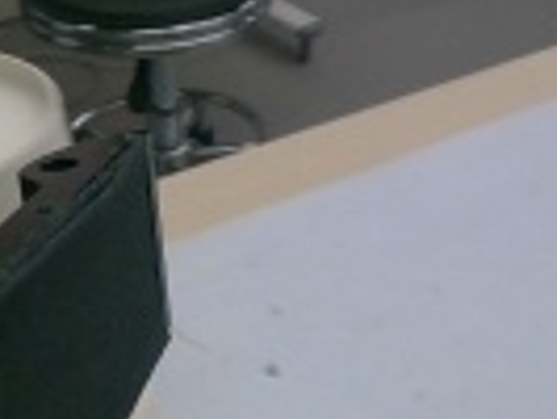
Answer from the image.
farther of pixel (303, 10) and pixel (253, 224) - pixel (303, 10)
pixel (253, 224) ↔ pixel (391, 48) distance - 157.8 centimeters
pixel (504, 161) depth from viewpoint - 47.6 centimeters
pixel (433, 152) z distance from camera - 48.1 centimeters
pixel (554, 345) vs pixel (391, 48) nearer camera - pixel (554, 345)
3D dist pixel (500, 312) to pixel (303, 10) - 178.9 centimeters
